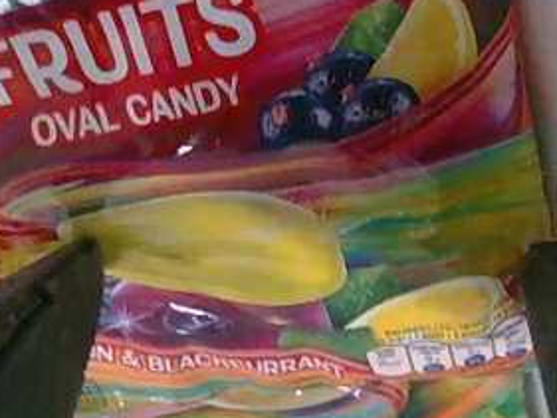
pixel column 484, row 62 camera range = 11.6 cm
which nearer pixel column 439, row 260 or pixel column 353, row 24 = pixel column 353, row 24
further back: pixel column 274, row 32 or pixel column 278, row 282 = pixel column 278, row 282
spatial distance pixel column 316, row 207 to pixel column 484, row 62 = 3.8 cm
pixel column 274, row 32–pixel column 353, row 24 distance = 1.2 cm
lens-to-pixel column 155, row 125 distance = 12.9 cm
